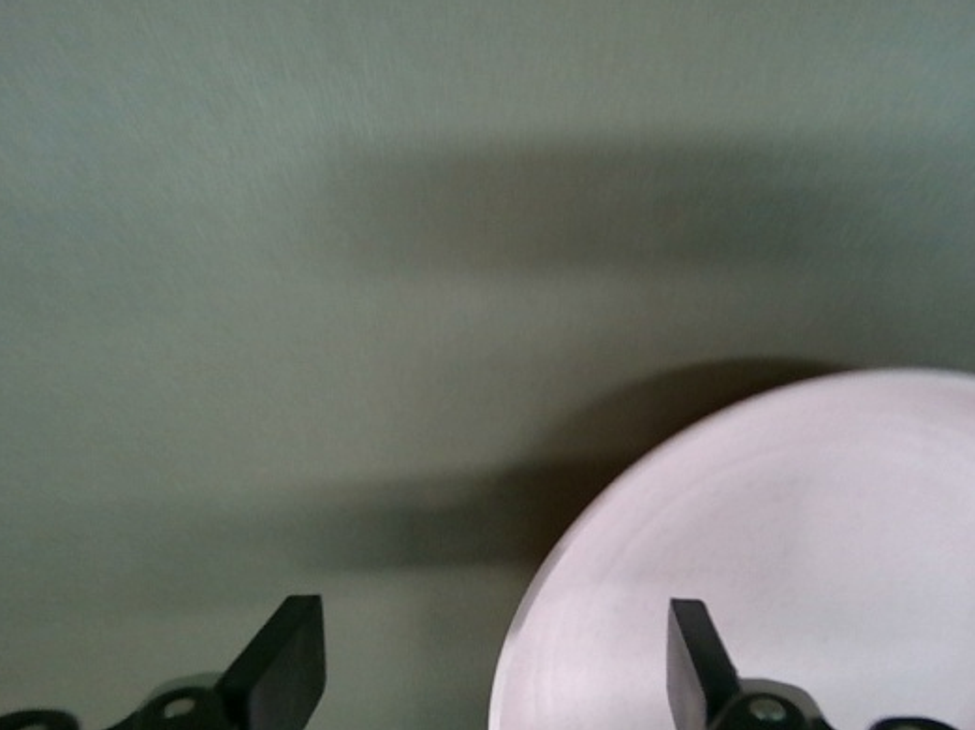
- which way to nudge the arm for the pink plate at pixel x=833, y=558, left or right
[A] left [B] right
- B
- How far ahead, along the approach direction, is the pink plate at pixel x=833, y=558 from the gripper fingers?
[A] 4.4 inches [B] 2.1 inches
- B
